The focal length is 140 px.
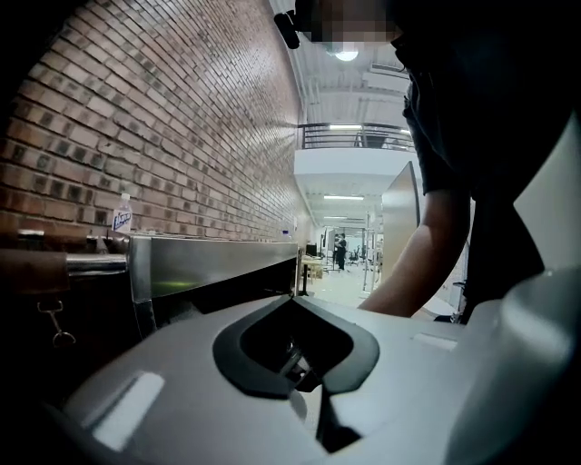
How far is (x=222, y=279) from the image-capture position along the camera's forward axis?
0.24 metres

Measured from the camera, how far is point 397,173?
7.368ft

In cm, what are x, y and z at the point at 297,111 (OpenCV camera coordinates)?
(16.7, -305.0, 282.4)

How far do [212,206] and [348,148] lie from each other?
289.4cm

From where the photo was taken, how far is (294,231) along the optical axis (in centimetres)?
303.0

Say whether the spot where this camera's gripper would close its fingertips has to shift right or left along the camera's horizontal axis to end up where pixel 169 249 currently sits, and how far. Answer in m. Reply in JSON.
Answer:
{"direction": "left", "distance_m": 0.166}

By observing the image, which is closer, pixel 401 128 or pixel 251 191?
pixel 251 191

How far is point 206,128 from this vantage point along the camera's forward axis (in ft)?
2.08

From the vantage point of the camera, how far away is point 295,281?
0.80 m

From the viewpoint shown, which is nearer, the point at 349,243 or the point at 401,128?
the point at 401,128

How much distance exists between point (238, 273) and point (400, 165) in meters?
3.41

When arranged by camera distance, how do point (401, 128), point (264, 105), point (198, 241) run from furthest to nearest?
point (401, 128), point (264, 105), point (198, 241)

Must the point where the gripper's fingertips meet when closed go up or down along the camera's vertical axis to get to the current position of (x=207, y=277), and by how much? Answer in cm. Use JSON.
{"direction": "down", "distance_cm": 2.5}

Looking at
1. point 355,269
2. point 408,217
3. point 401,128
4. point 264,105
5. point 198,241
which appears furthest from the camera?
point 355,269

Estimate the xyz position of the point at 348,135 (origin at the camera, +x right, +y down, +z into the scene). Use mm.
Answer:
(1354, -2254, 2714)

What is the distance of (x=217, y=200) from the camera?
820mm

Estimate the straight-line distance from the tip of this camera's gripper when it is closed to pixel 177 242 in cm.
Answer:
17.3

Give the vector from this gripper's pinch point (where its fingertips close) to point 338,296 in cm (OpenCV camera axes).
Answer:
(102.2, 137.2, 261.4)

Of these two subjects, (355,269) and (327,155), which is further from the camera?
(355,269)

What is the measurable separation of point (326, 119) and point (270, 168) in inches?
144.84

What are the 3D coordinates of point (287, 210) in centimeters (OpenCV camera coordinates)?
(-6.2, -37.9, 246.0)

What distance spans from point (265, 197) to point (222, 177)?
28.13 inches

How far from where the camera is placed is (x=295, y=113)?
264.9cm

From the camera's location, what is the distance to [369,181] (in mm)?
2707

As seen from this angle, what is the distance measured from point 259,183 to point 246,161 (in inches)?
11.72

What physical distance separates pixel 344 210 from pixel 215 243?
498.8cm

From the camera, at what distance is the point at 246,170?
112.2 centimetres
